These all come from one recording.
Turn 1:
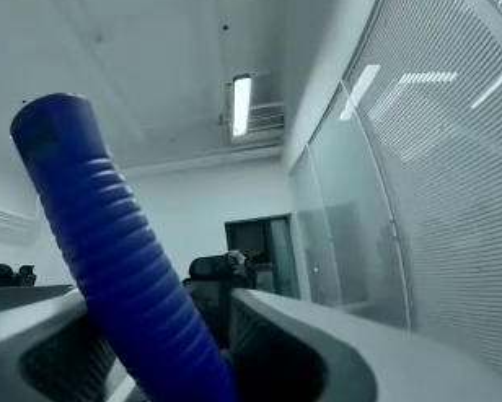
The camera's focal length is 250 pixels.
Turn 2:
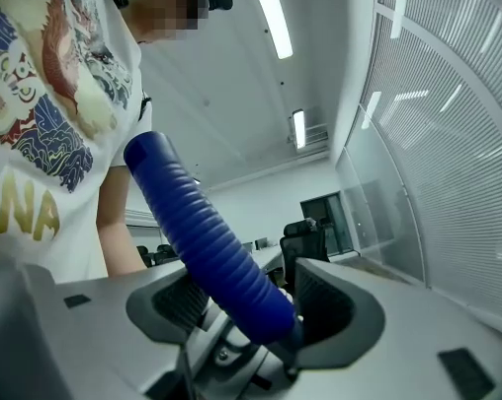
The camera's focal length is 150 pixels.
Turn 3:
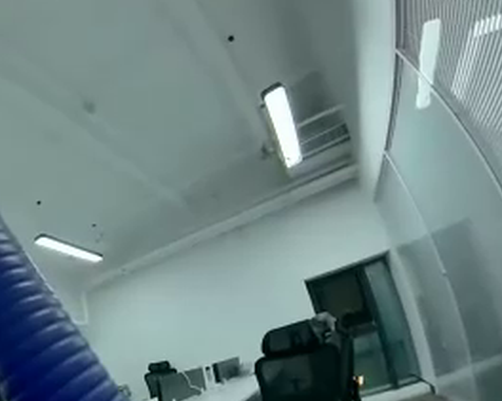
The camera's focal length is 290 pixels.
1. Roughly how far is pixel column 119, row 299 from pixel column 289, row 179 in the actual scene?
approx. 3.71 meters
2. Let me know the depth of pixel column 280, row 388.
approx. 1.59 meters
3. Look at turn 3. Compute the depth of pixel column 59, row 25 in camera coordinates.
approx. 2.03 meters
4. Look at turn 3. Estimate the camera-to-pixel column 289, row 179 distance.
approx. 4.74 meters
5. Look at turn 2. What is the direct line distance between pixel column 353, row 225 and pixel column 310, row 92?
approx. 3.67 meters
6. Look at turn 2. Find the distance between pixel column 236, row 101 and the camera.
approx. 2.74 meters
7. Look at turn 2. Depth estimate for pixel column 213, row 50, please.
approx. 1.64 meters
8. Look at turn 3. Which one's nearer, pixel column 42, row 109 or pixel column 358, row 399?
pixel column 358, row 399
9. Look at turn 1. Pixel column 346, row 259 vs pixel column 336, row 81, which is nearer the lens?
pixel column 336, row 81
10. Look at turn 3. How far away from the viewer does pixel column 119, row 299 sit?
approx. 4.76 meters
